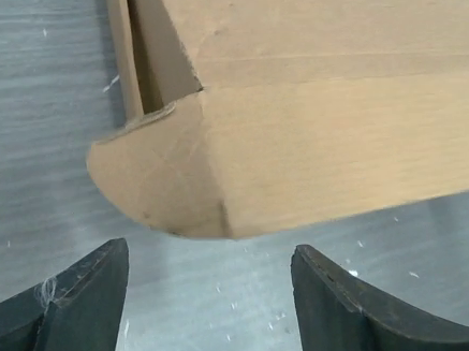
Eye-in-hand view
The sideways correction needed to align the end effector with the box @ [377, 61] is 8 cm to the right.
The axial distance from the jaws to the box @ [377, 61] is 10 cm.
